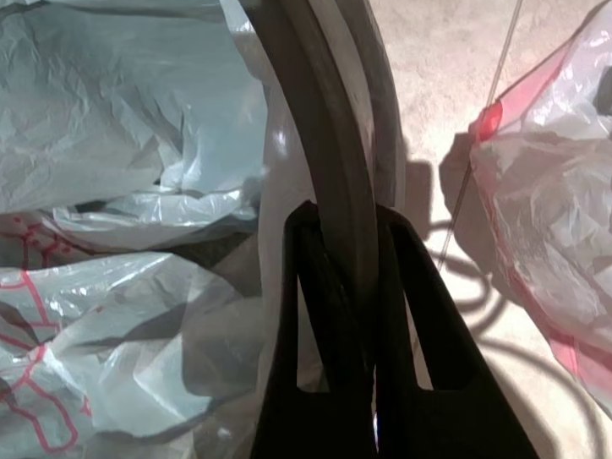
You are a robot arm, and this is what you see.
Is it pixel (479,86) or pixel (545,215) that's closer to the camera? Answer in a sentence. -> I'd say pixel (545,215).
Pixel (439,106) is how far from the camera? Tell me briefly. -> Around 13.9 inches.
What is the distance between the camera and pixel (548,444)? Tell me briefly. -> Estimated at 16.0 inches.
